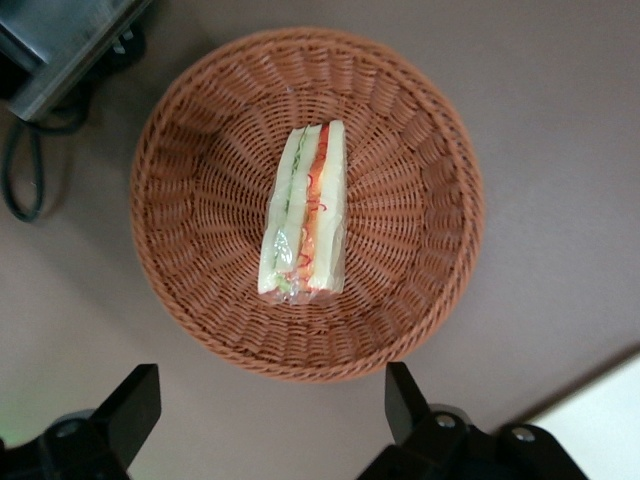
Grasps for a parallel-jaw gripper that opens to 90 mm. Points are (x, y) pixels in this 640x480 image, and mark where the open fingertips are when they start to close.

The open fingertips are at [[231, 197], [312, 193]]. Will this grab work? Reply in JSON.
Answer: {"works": false, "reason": "finger_hits_object"}

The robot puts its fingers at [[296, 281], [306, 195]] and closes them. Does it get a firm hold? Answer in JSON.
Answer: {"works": false, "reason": "finger_hits_object"}

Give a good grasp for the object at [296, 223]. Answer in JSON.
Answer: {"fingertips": [[258, 243], [346, 236]]}

